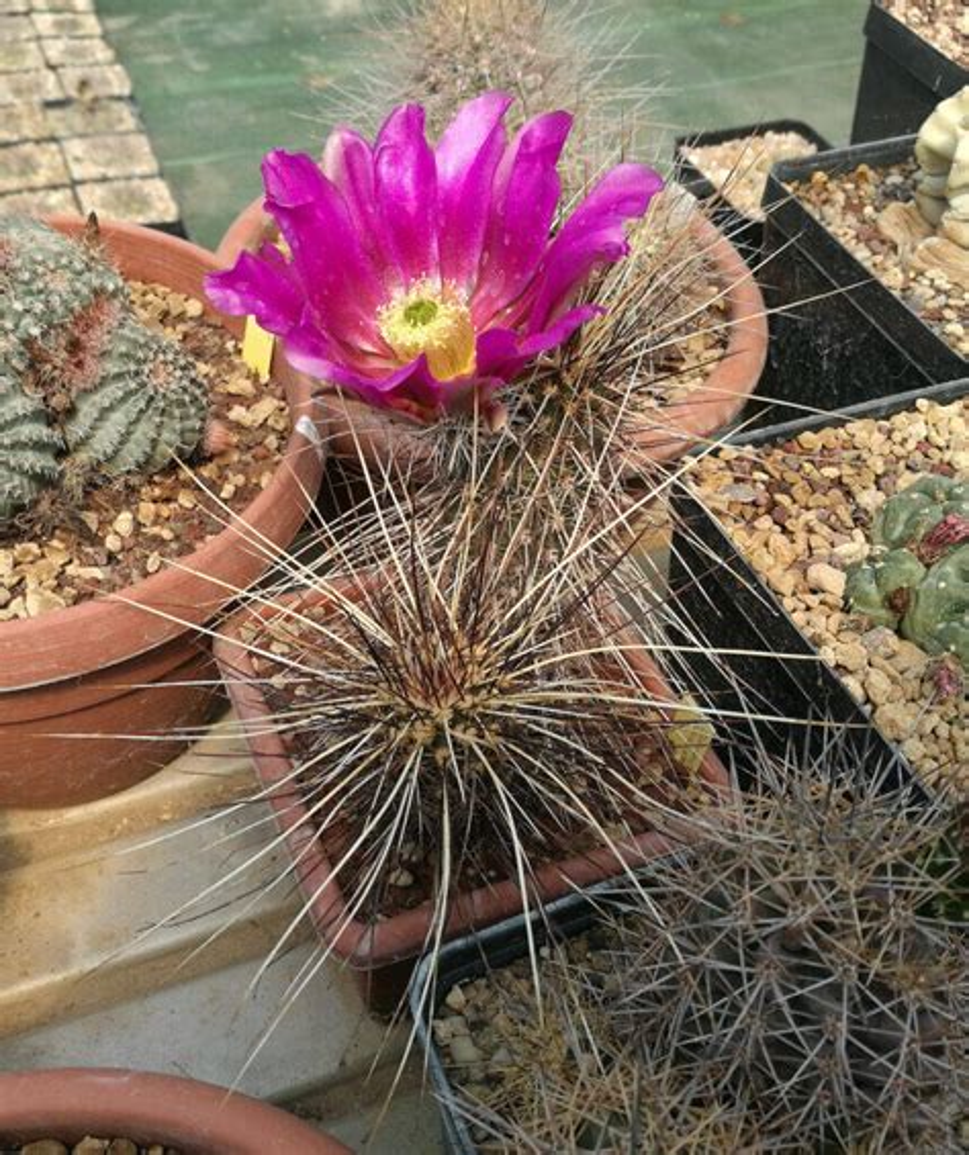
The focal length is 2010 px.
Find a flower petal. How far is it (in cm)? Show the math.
Position in the image: (520, 213)
Endpoints: (485, 326), (550, 113)
Span in the image = √((550 − 485)² + (326 − 113)²) = 223 px
Real span ≈ 4.1 cm
Depth = focal length × real span / span in the image = 2010 × 4.1 / 223 = 37.0 cm
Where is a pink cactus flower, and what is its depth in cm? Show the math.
Position in the image: (432, 256)
Endpoints: (223, 309), (661, 187)
Span in the image = √((661 − 223)² + (309 − 187)²) = 455 px
Real span ≈ 8.4 cm
Depth = focal length × real span / span in the image = 2010 × 8.4 / 455 = 37.1 cm
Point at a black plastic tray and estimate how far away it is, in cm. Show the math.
Position in the image: (475, 967)
Endpoints: (444, 1147), (606, 884)
Span in the image = √((606 − 444)² + (1147 − 884)²) = 309 px
Real span ≈ 5.5 cm
Depth = focal length × real span / span in the image = 2010 × 5.5 / 309 = 35.8 cm
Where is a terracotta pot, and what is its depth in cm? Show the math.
Position in the image: (651, 446)
Endpoints: (217, 258), (761, 368)
Span in the image = √((761 − 217)² + (368 − 258)²) = 555 px
Real span ≈ 12.3 cm
Depth = focal length × real span / span in the image = 2010 × 12.3 / 555 = 44.5 cm
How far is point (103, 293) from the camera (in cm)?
41.4
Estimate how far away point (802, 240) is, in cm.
52.6
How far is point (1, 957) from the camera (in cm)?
40.9
